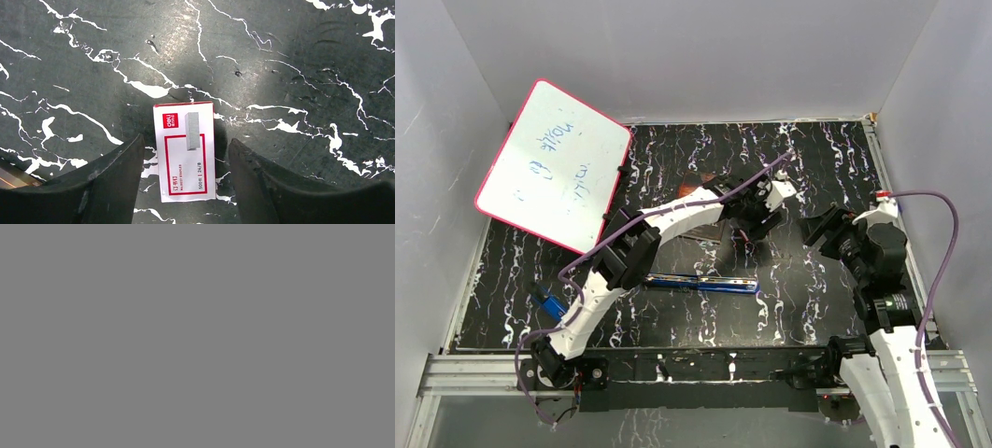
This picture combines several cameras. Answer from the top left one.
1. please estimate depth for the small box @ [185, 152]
15.0 cm
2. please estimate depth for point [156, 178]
16.2 cm
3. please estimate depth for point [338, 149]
16.8 cm
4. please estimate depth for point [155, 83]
15.1 cm
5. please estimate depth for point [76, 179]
7.4 cm
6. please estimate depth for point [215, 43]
14.9 cm
